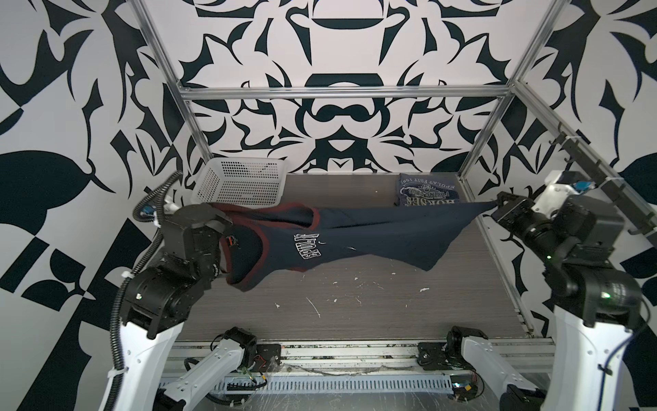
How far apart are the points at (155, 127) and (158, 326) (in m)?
0.754
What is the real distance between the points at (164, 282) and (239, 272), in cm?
38.7
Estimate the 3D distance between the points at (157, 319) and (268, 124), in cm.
87.7
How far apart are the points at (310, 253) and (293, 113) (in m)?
0.570
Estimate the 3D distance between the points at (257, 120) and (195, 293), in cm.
82.7
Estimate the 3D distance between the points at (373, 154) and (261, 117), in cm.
51.5
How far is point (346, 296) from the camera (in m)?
0.875
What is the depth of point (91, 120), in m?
0.613
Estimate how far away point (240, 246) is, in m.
0.718
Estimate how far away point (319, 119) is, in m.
1.065
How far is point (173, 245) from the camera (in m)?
0.363
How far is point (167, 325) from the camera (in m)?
0.354
